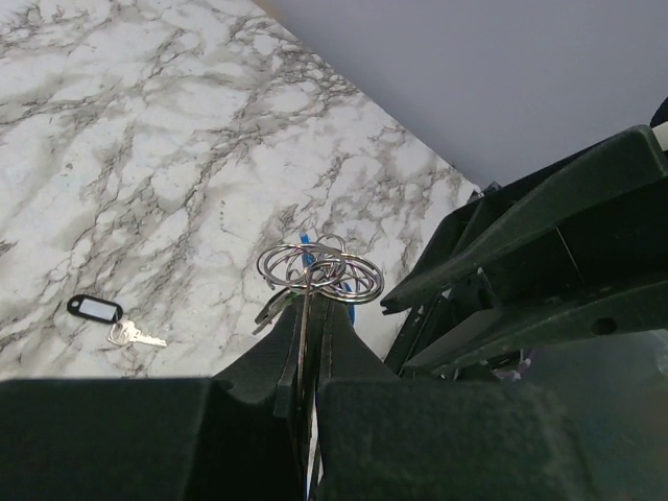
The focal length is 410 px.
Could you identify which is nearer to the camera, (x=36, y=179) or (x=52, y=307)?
(x=52, y=307)

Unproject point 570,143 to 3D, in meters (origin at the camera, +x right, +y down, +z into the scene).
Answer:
(0.373, -0.179, 0.649)

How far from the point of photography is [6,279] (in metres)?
0.37

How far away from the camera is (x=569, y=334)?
172 millimetres

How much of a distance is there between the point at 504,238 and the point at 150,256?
37.9cm

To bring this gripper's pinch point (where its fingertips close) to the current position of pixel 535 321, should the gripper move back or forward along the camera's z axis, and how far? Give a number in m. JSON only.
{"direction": "forward", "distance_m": 0.024}

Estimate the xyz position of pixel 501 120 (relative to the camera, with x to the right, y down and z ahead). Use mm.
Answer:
(273, -224, 676)

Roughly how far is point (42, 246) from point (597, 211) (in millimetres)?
459

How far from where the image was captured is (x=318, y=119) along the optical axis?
2.124 feet

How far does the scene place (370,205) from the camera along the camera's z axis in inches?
23.94

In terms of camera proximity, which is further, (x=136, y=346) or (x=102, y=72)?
(x=102, y=72)

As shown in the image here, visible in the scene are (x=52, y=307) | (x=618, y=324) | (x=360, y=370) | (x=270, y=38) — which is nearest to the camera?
(x=360, y=370)

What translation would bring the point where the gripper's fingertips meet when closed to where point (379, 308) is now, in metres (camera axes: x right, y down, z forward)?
(0.061, 0.050, 0.382)

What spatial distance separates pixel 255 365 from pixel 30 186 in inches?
18.03

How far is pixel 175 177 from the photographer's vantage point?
0.49 meters

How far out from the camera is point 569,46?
56.7 cm

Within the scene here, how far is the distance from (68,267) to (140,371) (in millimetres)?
125

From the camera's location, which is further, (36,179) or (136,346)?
(36,179)

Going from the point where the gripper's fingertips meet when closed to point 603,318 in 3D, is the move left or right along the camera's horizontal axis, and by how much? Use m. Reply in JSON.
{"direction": "right", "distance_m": 0.118}

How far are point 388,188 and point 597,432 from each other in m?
0.47

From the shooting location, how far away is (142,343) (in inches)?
15.53

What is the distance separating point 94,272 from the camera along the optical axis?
0.41m

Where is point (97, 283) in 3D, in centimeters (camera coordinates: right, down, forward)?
(-23.8, 2.8, 40.2)

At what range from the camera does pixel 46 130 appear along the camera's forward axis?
0.45 meters

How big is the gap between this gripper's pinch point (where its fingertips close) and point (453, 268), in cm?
6.4

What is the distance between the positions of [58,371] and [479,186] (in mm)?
702

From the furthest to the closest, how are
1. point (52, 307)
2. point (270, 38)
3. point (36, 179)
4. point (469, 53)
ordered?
point (270, 38) > point (469, 53) > point (36, 179) > point (52, 307)
